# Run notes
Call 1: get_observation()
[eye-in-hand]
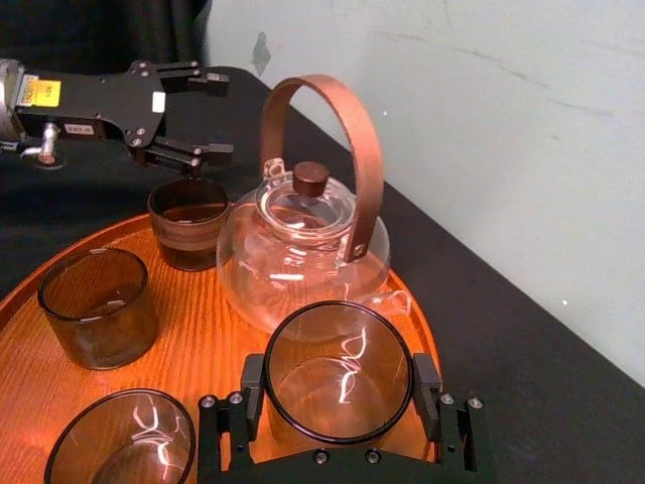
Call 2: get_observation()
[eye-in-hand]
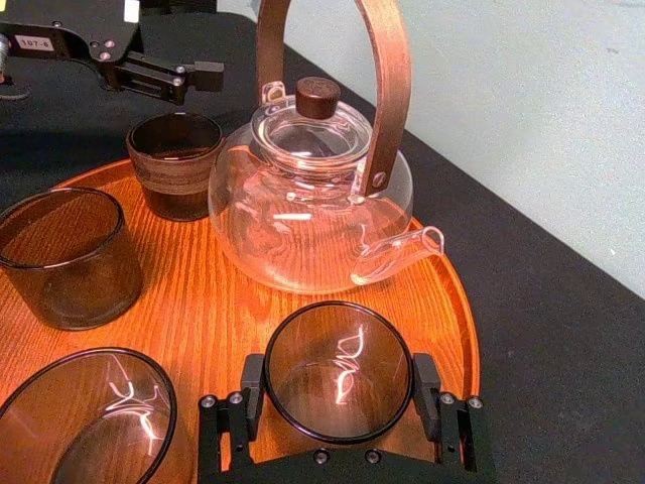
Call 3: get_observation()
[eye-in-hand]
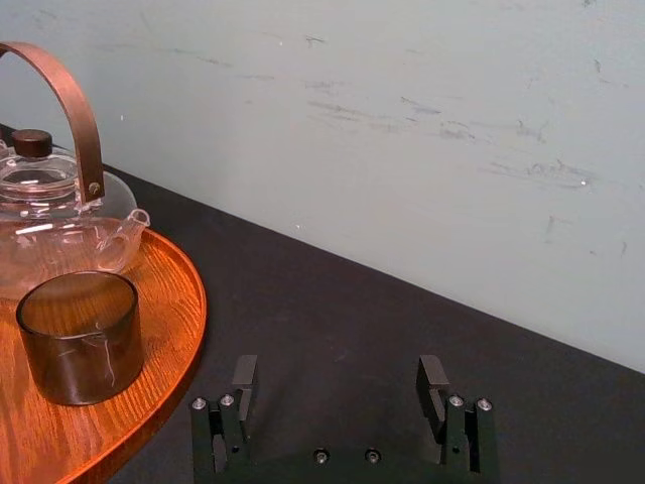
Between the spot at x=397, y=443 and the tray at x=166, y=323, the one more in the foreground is the spot at x=397, y=443.
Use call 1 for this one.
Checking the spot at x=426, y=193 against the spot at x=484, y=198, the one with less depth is the spot at x=484, y=198.
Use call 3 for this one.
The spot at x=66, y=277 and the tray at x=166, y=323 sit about 3 in from each other.
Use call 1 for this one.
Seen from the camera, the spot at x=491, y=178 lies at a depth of 16 in.
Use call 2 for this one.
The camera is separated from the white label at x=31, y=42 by 10 in.
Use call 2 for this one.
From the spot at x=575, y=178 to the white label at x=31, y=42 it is 16 in.
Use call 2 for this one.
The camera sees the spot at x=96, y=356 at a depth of 7 in.
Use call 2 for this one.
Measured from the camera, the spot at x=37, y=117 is 16 in away.
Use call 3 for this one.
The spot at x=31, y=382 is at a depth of 10 in.
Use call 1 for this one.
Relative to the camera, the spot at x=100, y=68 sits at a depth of 33 in.
